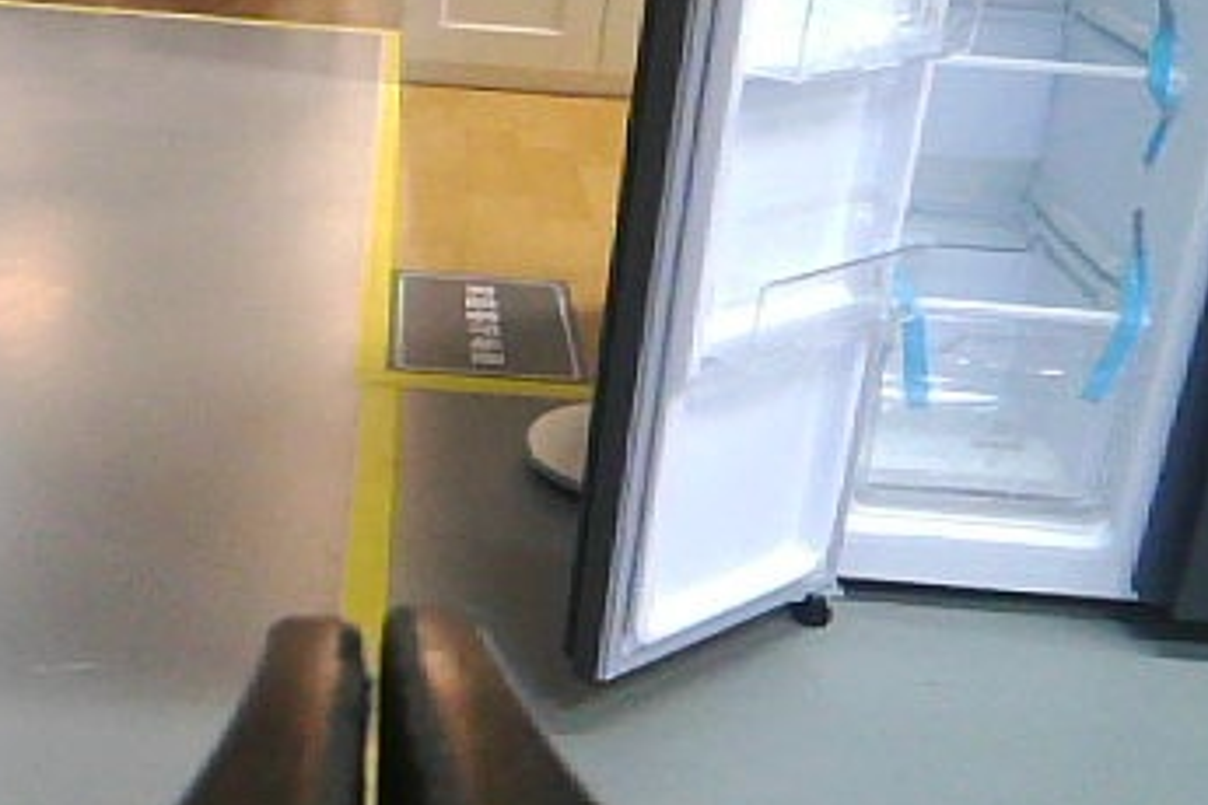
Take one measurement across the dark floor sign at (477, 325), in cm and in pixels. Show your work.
Real size ≈ 28.4 cm
Endpoints: (392, 318), (574, 333)
Size in pixels = sqrt((574 - 392)^2 + (333 - 318)^2) = 183 px
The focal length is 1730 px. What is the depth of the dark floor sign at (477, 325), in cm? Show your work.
Depth = focal length * real size / size in pixels = 1730 * 28.4 / 183 = 268.5 cm
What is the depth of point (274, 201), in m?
3.235
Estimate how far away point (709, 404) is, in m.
1.647
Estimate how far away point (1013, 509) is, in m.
2.004
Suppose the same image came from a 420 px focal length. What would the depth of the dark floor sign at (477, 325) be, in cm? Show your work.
Depth = focal length * real size / size in pixels = 420 * 28.4 / 183 = 65.2 cm
